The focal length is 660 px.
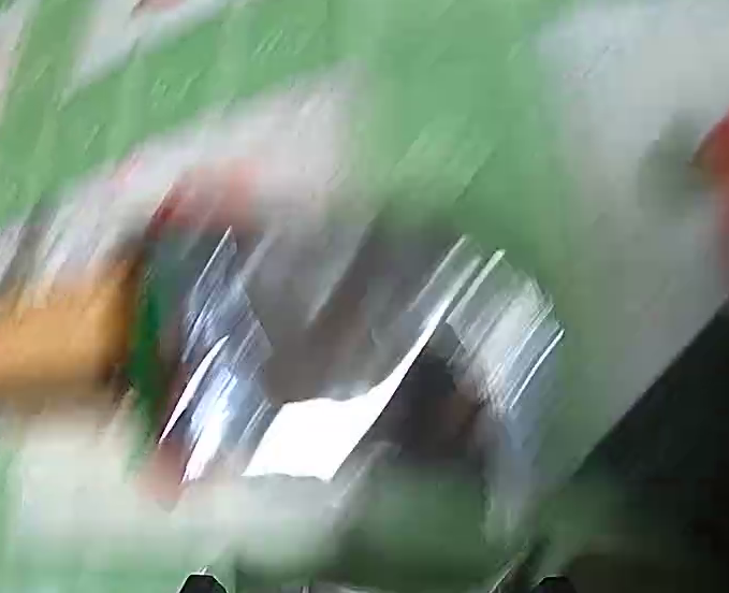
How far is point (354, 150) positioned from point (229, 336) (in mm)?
63

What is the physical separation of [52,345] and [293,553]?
0.333 feet

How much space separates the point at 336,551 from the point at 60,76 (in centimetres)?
26.0

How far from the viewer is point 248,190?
198mm

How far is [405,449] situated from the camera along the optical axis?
0.15m

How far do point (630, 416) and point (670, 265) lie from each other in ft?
0.11

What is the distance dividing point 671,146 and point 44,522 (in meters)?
0.22

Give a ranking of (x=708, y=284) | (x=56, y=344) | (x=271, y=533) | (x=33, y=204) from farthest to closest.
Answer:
(x=33, y=204) > (x=56, y=344) > (x=271, y=533) > (x=708, y=284)

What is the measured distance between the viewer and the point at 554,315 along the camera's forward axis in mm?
144

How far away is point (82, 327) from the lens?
0.19 metres

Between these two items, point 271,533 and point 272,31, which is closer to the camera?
point 271,533

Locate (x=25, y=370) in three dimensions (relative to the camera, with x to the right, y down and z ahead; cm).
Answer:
(-11.1, 2.0, 19.5)

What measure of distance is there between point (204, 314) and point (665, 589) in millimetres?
125

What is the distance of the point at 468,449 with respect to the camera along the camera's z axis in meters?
0.14

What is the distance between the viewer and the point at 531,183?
0.514 ft

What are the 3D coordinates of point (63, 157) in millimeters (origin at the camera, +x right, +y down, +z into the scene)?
(-127, -64, 258)

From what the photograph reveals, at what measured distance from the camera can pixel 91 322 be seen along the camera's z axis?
184 millimetres

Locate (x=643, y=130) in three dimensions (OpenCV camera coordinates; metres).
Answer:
(0.067, -0.043, 0.147)

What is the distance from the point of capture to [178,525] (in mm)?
173

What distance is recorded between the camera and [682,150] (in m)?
0.14

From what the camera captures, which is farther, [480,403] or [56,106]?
[56,106]

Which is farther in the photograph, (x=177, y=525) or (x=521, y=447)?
(x=177, y=525)

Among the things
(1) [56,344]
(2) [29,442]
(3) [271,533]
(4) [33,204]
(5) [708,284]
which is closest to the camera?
(5) [708,284]
